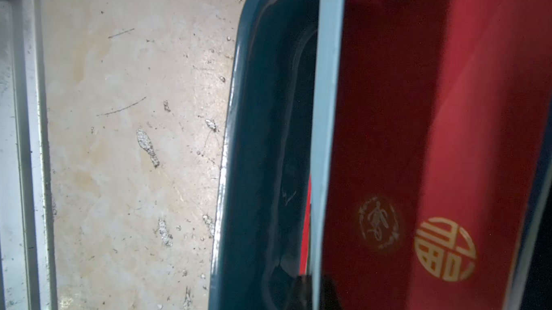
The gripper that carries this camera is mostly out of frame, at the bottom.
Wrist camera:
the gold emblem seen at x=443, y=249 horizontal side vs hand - right
